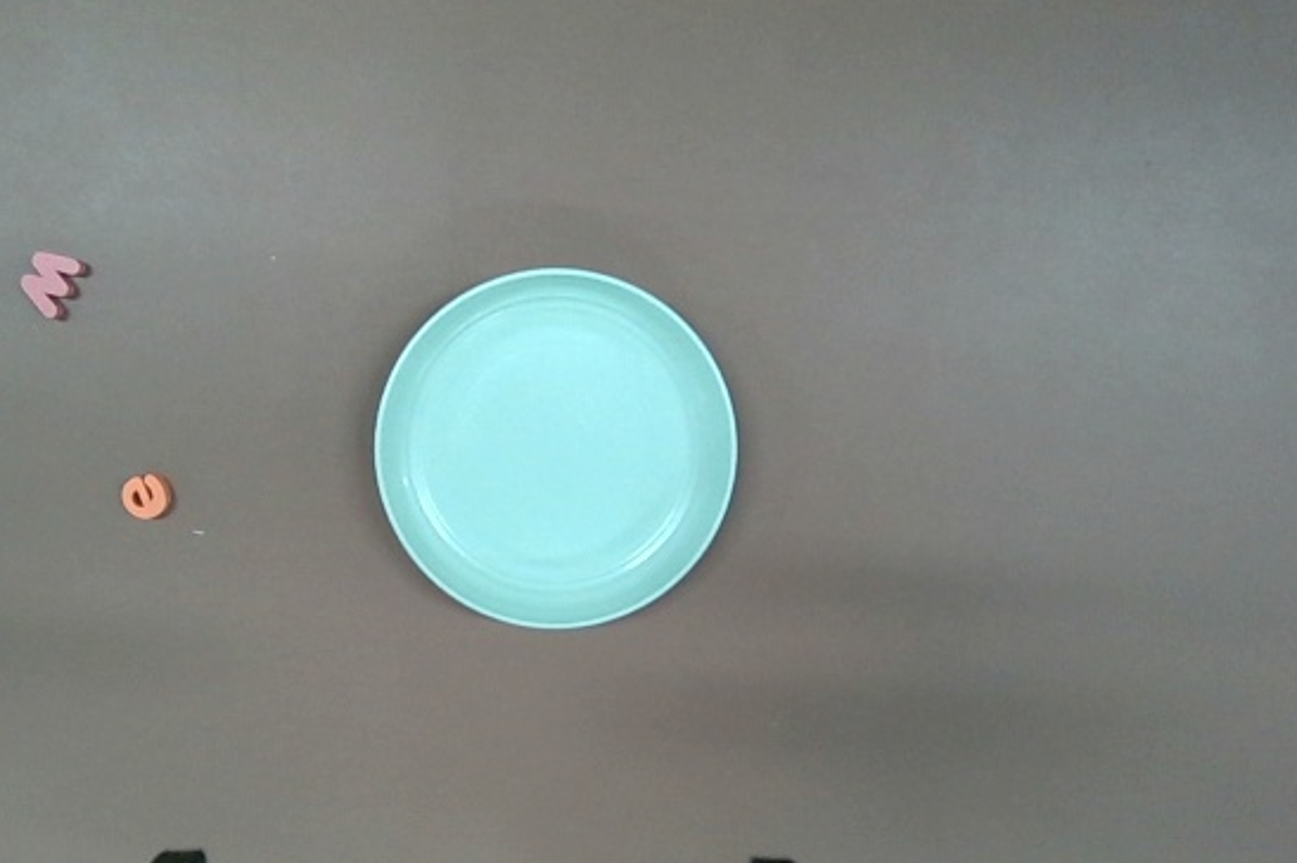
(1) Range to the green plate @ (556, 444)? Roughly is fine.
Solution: 0.52m
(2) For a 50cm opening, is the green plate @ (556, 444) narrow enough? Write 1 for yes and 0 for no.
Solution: 1
